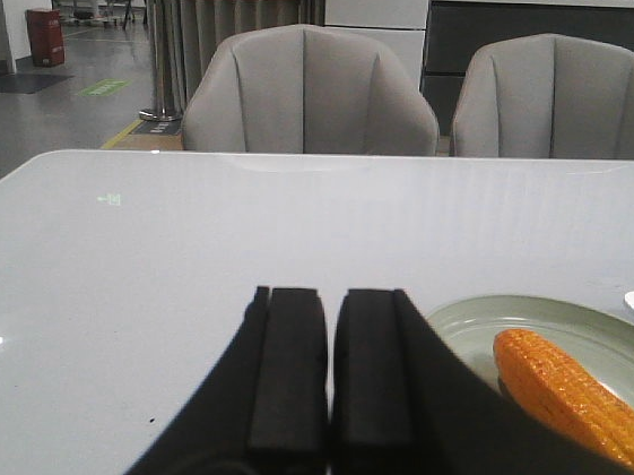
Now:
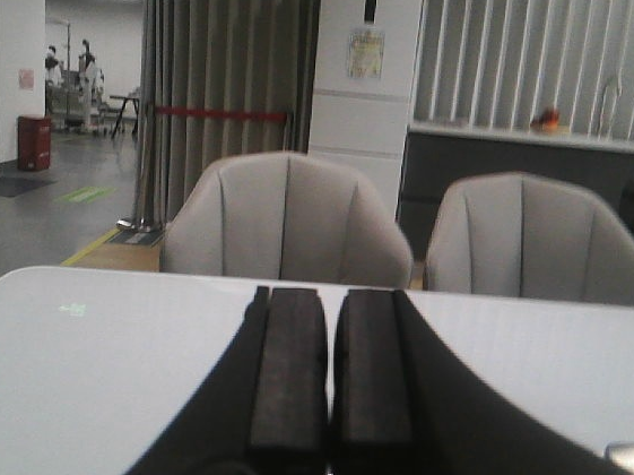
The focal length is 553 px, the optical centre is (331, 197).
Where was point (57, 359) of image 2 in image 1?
[90, 232]
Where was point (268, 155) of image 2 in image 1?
[282, 29]
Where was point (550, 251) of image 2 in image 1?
[582, 113]
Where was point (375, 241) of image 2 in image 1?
[399, 112]
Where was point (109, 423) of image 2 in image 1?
[147, 286]
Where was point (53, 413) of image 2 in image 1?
[93, 279]
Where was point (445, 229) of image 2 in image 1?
[472, 95]
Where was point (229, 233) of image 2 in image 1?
[249, 111]
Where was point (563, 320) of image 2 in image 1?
[594, 178]
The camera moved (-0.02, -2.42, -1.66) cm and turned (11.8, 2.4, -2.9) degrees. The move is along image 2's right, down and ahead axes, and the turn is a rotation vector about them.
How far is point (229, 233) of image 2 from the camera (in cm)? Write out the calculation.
Same point in image 1: (249, 111)
Lens distortion: small
Without the rotation = (249, 111) rotated by (-11.8, -2.4, 2.9) degrees = (228, 221)
Disparity in y = 221 - 233 = -12 px
Pixels from centre = 221 - 197 = 24 px
Depth = (focal length × move down - pixels from centre × move ahead) / disparity = (553 × (-2.42) - 24 × (-1.66)) / (-12) = (-1338.26 - (-39.84)) / (-12) = -1298.42 / (-12) = 108.2 cm
